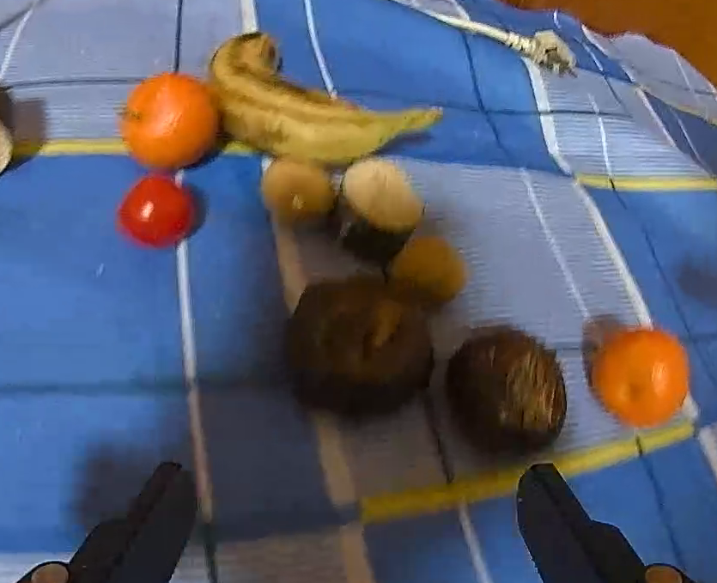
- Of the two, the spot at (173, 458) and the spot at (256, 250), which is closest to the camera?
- Depth-wise, of the spot at (173, 458) and the spot at (256, 250), the nearer is the spot at (173, 458).
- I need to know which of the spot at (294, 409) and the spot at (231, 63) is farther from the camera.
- Between the spot at (294, 409) and the spot at (231, 63), the object deeper in the scene is the spot at (231, 63).
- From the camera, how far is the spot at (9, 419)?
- In this image, the depth of the spot at (9, 419) is roughly 12.9 centimetres.
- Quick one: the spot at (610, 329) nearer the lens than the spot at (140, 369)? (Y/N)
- N
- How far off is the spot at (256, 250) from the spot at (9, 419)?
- The 3D distance between the spot at (9, 419) and the spot at (256, 250) comes to 10.6 centimetres.
